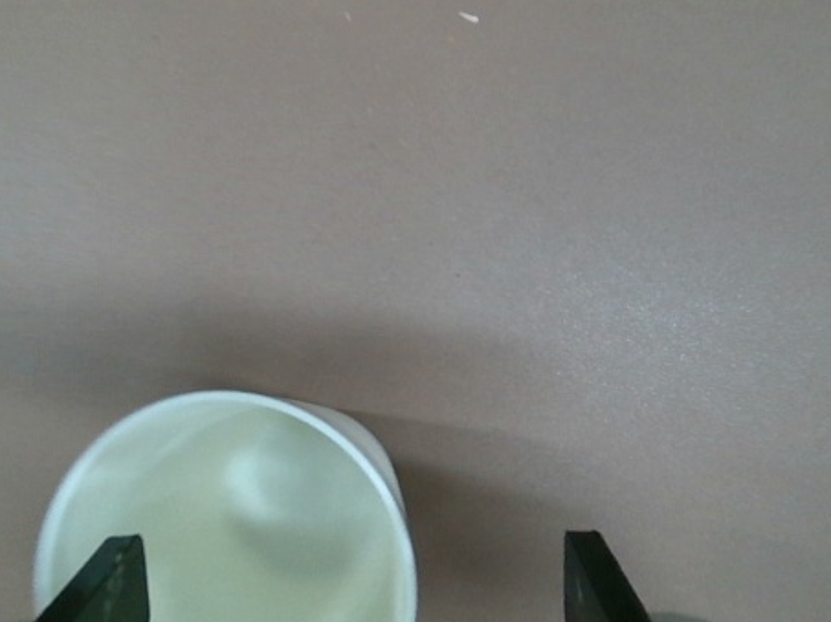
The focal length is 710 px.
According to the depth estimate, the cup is 21.8 centimetres from the camera.
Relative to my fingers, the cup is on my left.
